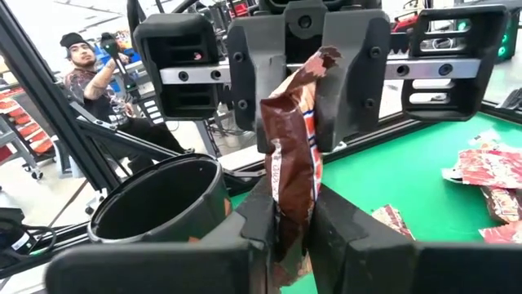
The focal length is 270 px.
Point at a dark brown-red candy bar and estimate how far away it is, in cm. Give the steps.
Pixel: (292, 159)
Edge pixels: (265, 160), (321, 169)
Span in the image = sqrt((321 - 265)^2 + (169 - 160)^2) = 57 px
Physical span: about 1.8 cm
Depth = focal length * physical span / span in the image = 270 * 1.8 / 57 = 8.5 cm
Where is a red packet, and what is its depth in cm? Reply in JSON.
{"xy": [490, 167], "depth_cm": 34.5}
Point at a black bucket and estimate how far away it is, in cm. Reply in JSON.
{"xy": [167, 207], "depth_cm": 42.7}
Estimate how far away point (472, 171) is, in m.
0.349
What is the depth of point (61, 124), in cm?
41.1
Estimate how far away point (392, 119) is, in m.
0.566
